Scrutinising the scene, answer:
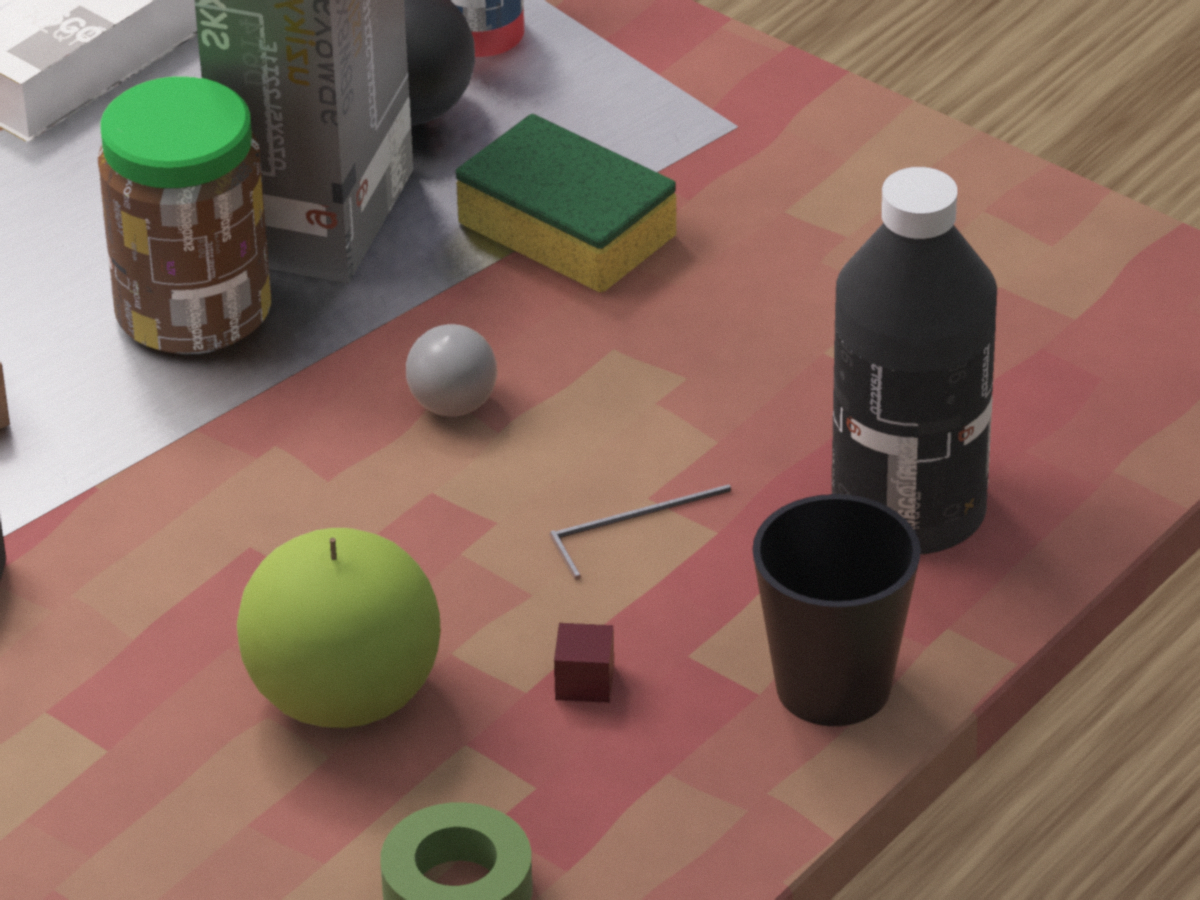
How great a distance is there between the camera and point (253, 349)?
2074mm

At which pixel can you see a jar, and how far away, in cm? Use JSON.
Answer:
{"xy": [184, 215], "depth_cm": 201.4}

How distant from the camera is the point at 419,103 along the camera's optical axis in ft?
7.094

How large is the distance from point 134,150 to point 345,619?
27.4 cm

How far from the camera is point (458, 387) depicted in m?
2.013

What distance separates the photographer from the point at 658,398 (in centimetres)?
204.5

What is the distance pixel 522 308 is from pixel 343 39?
15.1 cm

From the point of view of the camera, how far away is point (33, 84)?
7.149 ft

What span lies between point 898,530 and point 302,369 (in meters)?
0.323

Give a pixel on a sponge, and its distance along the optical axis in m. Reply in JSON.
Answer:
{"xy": [566, 202], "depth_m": 2.099}

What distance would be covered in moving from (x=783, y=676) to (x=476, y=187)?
0.340 meters

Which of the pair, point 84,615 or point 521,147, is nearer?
point 84,615

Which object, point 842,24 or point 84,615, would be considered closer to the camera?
point 84,615

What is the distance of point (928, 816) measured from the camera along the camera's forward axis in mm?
2857

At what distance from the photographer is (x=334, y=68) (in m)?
2.029

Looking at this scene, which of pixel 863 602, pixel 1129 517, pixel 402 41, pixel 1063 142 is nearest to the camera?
pixel 863 602

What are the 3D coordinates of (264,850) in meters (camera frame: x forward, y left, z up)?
(1.841, 0.132, -0.158)

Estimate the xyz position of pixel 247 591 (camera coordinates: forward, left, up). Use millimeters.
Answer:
(1872, 141, -57)

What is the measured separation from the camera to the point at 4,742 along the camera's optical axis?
189.0 cm
